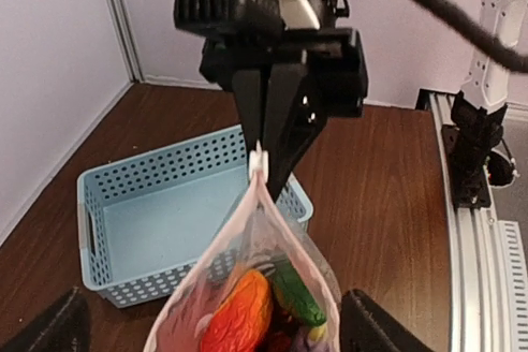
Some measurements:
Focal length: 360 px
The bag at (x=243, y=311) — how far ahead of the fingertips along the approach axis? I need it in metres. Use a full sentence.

The bag at (x=243, y=311) lies ahead of the gripper tips, along the gripper axis, by 0.133 metres.

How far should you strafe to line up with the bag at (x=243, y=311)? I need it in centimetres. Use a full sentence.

Compared with the fingertips, the bag at (x=243, y=311) sits off to the side by 2.5 centimetres right.

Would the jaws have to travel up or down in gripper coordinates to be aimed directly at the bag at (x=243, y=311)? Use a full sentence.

To aim directly at the bag at (x=243, y=311), the end effector must shift, in its own frame, down.

